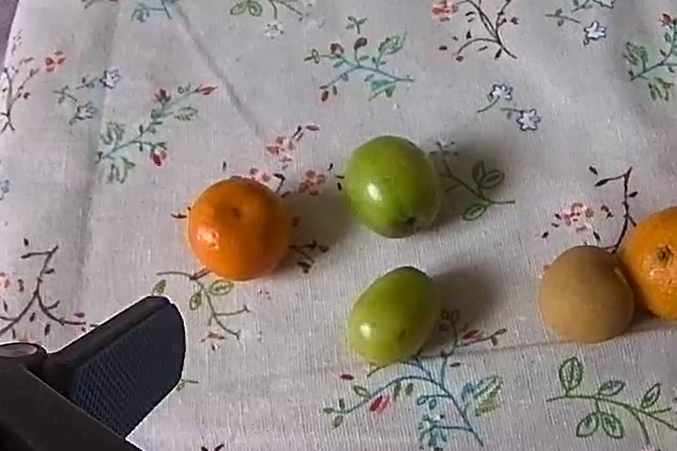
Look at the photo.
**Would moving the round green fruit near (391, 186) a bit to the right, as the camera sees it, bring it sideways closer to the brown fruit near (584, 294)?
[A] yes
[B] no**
[A] yes

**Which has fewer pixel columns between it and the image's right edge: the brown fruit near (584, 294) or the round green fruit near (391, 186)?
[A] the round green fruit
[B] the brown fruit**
[B] the brown fruit

